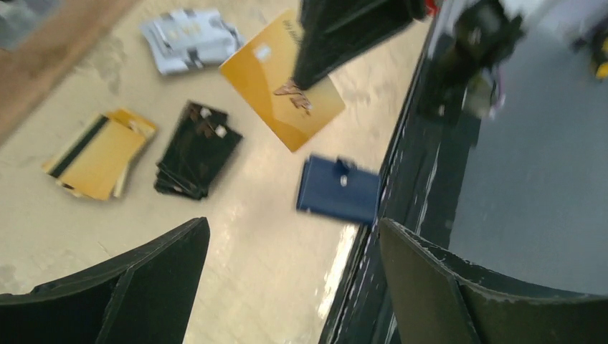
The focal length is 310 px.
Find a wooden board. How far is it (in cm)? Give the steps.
Location: (34, 66)
Opposite edges: (30, 35), (68, 70)
Size in the image = sqrt((68 - 30)**2 + (70 - 35)**2) = 52 px
Actual size ~ 6.9 cm
Depth = focal length * actual size / size in the image = 310 * 6.9 / 52 = 41.1 cm
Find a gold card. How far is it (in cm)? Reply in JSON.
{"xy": [296, 111], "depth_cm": 20.4}
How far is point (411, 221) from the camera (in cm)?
42.6
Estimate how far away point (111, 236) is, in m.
0.344
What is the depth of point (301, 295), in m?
0.367
